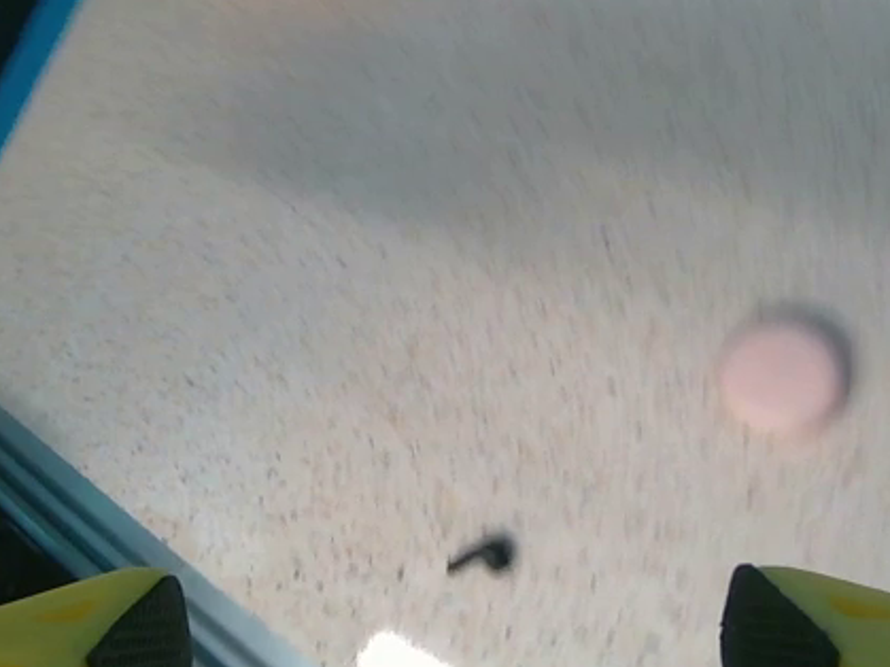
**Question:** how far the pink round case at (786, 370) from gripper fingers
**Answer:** Distance is 27.4 cm.

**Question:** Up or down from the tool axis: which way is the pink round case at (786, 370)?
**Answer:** For pointing at the pink round case at (786, 370), the required vertical shift in the end effector's frame is down.

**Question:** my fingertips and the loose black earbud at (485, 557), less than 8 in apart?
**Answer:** No.

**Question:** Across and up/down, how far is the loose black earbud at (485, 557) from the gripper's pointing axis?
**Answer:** Move 1.7 cm to the right and 20.3 cm down.

